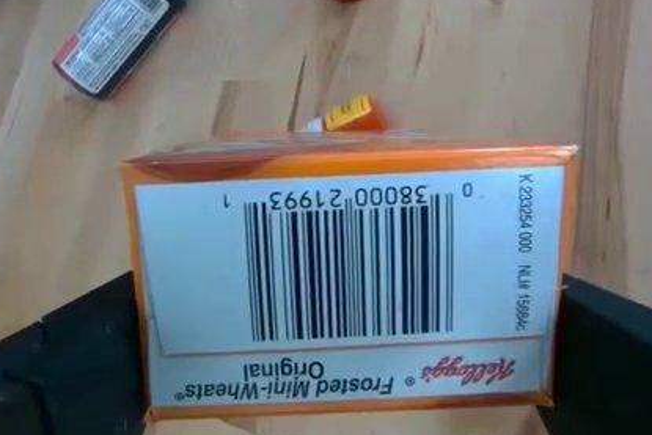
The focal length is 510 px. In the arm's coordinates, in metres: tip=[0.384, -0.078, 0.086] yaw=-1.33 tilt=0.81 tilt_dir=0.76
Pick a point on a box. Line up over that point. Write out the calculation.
Box: at (349, 258)
Where the gripper would land: (347, 279)
Error right in the picture ≈ 0.013 m
Error up in the picture ≈ -0.001 m
Picture right, in the arm's axes = (cos(yaw), sin(yaw)) = (cos(-1.33), sin(-1.33)) = (0.238, -0.971)
Picture up, in the arm's axes = (-sin(yaw), cos(yaw)) = (0.971, 0.238)
Move = error right × picture right + error up × picture up = 0.013 × (0.238, -0.971) + (-0.001) × (0.971, 0.238) = (0.002, -0.013) m
Goal = tip + move = (0.384, -0.078) + (0.002, -0.013) = (0.386, -0.091) m
Length of the move = √(0.002² + (-0.013)²) = 0.013 m
Lined up to begin with (within 0.02 m)? 0.013 < 0.02, so yes
